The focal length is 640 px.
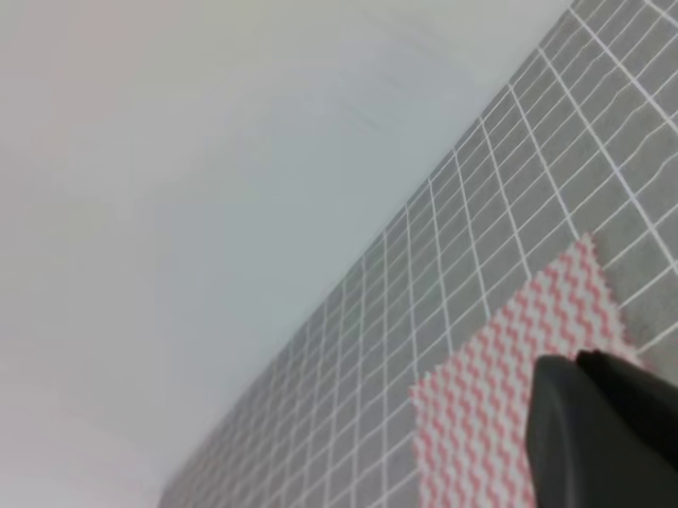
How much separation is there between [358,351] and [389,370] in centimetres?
9.2

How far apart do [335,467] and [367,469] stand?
66 mm

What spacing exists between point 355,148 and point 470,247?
238mm

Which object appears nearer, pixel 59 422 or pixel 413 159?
pixel 413 159

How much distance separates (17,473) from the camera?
1175 mm

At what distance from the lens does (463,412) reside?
18.91 inches

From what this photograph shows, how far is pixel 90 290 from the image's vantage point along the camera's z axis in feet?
3.007

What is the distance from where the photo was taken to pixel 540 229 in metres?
0.511

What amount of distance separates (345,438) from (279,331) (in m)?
0.341

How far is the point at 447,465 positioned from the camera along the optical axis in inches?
18.32

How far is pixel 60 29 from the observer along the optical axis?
70.0 cm

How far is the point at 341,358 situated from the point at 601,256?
372 millimetres

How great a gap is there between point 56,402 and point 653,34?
3.184ft

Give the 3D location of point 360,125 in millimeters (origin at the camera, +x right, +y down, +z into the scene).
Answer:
(40, -173, 757)

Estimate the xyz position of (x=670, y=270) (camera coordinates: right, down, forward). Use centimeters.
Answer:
(19.6, -0.1, 37.1)

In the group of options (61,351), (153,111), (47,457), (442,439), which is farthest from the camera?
(47,457)

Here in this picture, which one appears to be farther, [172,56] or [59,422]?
[59,422]

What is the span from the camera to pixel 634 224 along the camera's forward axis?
0.417 m

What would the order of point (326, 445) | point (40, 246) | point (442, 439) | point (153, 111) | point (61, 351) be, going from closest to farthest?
1. point (442, 439)
2. point (326, 445)
3. point (153, 111)
4. point (40, 246)
5. point (61, 351)

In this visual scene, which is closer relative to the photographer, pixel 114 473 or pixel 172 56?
pixel 172 56

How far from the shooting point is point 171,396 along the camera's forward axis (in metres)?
1.041

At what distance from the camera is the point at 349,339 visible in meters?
0.753

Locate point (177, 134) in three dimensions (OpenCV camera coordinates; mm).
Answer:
(-178, -164, 771)
